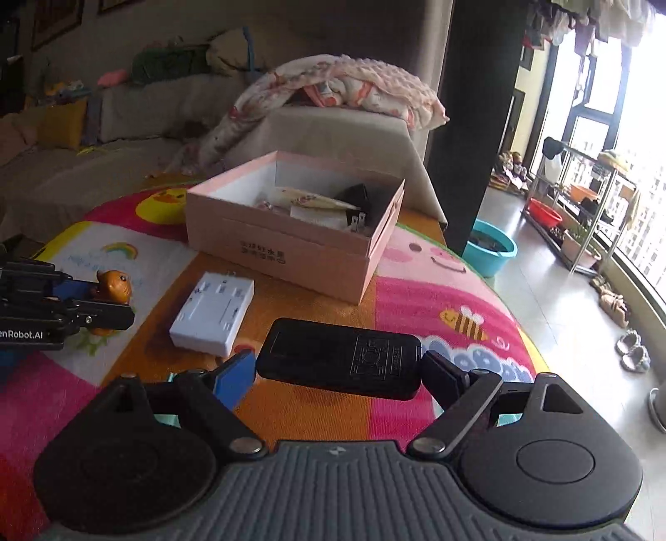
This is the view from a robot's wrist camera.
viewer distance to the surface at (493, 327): 11 in
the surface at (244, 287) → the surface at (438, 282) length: 8 in
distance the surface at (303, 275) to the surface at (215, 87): 42 in
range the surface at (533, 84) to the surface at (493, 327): 149 in
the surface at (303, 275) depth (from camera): 11 in
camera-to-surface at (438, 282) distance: 13 in
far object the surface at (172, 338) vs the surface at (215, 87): the surface at (215, 87)
